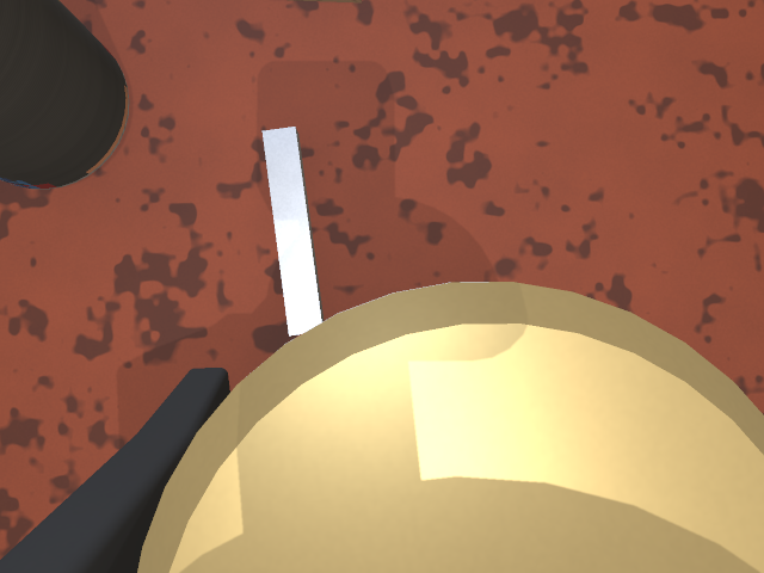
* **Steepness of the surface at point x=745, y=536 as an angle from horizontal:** 0 degrees
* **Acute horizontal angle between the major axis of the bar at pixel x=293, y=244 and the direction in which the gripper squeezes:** 83 degrees
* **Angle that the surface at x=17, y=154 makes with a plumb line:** 0 degrees
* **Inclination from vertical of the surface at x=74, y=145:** 0 degrees
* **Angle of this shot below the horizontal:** 86 degrees
